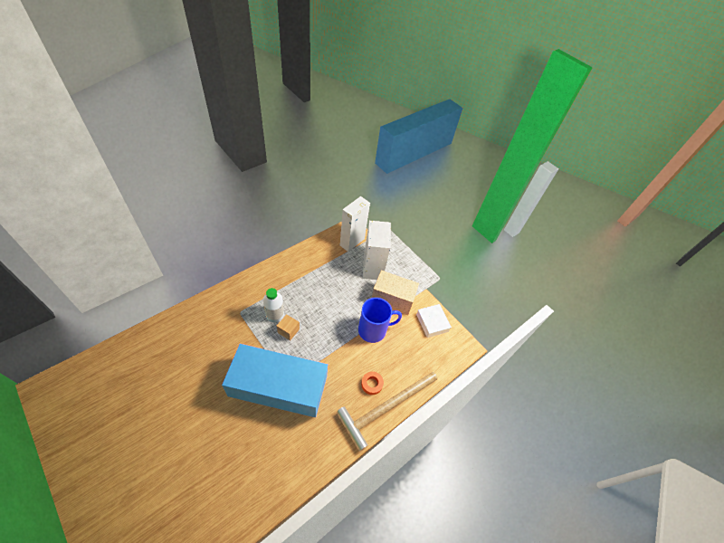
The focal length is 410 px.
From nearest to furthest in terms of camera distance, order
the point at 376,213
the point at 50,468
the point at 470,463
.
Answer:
the point at 50,468
the point at 470,463
the point at 376,213

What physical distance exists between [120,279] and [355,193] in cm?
148.1

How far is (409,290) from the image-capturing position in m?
1.198

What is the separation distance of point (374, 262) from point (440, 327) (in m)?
0.273

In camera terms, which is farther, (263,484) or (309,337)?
(309,337)

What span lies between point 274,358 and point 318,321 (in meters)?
0.202

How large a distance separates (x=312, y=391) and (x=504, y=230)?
206.7 centimetres

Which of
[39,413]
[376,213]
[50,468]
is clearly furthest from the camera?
[376,213]

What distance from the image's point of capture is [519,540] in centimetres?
165.6

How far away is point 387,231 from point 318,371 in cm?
45.6

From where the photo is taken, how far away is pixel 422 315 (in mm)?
1212

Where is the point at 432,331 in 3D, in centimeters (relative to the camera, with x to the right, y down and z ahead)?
(20.4, 17.5, 118.3)

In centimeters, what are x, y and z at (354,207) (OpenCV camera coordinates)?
(-2.4, -19.5, 124.2)

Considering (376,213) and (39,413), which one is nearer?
(39,413)

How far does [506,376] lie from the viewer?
2.076m

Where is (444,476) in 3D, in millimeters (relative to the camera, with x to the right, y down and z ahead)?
(361, 893, 1771)

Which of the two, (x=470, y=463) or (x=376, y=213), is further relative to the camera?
(x=376, y=213)

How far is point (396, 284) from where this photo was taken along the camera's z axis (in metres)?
1.207

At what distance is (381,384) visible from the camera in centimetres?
108.7

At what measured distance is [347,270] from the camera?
4.321ft

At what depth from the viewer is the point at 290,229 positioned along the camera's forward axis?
98.93 inches

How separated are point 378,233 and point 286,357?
17.49 inches

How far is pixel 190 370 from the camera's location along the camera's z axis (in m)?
1.079
